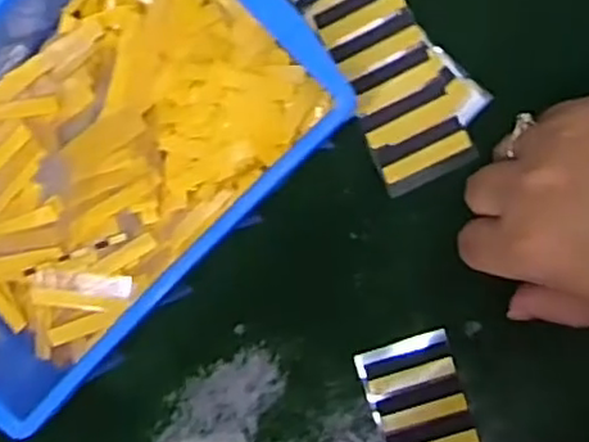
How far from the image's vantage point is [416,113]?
32.9cm

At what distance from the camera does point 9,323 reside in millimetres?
353

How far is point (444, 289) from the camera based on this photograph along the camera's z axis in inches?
13.13

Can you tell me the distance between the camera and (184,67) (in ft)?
1.058

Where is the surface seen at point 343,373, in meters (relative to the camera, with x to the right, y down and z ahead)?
(0.023, 0.070, 0.348)

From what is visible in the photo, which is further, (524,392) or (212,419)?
(212,419)

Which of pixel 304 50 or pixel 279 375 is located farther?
pixel 279 375

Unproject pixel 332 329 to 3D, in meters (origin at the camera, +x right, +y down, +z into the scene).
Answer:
(0.018, 0.050, 0.347)

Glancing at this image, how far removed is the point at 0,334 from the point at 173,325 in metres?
0.074

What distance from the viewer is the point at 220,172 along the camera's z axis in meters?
0.319

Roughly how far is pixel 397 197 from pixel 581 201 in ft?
0.357

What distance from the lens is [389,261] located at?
338 mm

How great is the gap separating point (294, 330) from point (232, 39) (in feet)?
0.436

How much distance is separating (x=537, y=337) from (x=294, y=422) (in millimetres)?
118

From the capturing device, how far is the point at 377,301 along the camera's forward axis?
34.2cm

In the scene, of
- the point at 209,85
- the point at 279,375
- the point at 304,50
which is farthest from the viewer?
the point at 279,375

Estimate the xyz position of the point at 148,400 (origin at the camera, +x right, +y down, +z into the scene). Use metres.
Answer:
(-0.069, 0.085, 0.371)

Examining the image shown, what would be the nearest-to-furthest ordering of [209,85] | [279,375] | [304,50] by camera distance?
[304,50], [209,85], [279,375]

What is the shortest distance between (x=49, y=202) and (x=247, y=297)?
0.095 meters

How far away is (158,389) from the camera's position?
37.0 centimetres

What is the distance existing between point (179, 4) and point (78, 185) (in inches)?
3.44

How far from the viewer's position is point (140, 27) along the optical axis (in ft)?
1.076

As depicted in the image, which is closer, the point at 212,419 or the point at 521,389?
the point at 521,389
